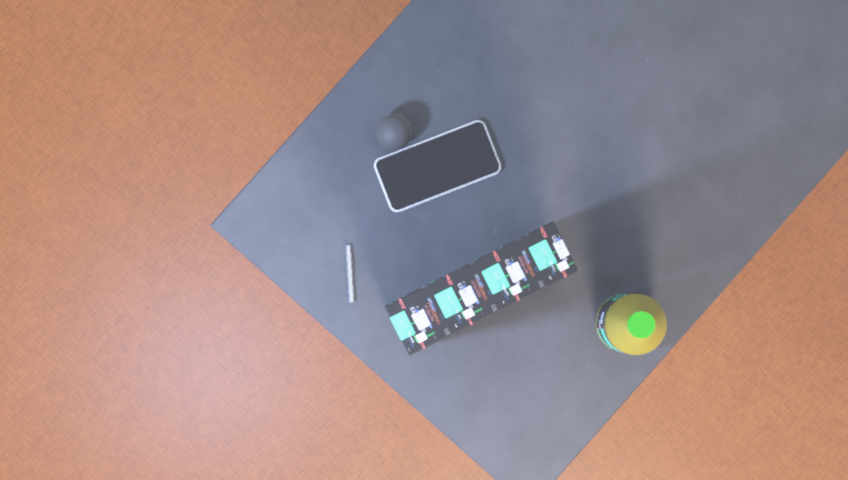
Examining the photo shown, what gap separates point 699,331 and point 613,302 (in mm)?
1062

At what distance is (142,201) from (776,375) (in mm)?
1108

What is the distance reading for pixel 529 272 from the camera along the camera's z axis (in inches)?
79.79

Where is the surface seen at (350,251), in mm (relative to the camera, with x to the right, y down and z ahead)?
(-88, 14, 2300)

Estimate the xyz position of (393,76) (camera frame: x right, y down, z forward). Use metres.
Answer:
(-0.037, -0.197, 2.313)

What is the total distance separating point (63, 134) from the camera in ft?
10.62

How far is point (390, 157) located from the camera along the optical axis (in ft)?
7.55

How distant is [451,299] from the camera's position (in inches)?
79.71

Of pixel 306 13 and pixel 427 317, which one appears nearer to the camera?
pixel 427 317

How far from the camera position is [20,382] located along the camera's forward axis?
322.2 centimetres

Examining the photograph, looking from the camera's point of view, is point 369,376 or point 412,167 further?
point 369,376

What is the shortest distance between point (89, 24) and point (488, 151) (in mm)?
1166

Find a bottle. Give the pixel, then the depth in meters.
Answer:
(631, 323), 2.145 meters

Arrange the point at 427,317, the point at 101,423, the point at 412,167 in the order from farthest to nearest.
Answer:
1. the point at 101,423
2. the point at 412,167
3. the point at 427,317

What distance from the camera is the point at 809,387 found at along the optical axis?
3.24m

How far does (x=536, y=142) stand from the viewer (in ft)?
7.59

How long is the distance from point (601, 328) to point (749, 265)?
1.06 meters

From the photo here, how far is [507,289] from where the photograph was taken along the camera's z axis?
2.03 meters
